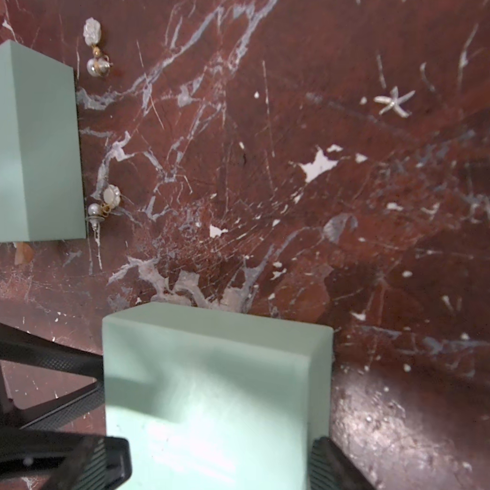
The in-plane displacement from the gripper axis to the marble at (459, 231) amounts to 8.0 centimetres to the right and 5.3 centimetres up.
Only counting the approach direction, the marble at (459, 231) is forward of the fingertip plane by 3.3 centimetres.
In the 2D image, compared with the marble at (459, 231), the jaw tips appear lower.
